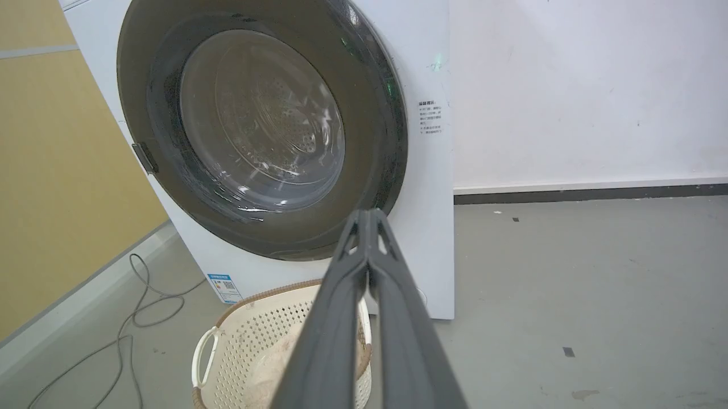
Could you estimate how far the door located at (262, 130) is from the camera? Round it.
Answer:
About 51 cm
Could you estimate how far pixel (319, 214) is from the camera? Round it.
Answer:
About 50 cm
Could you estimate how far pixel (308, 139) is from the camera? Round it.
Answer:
About 49 cm
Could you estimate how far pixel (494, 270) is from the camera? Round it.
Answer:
About 74 cm
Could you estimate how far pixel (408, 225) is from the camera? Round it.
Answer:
About 49 cm
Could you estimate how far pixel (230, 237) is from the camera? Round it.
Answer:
About 56 cm
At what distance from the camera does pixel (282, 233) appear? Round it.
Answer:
About 53 cm
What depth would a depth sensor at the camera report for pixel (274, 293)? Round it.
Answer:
About 59 cm
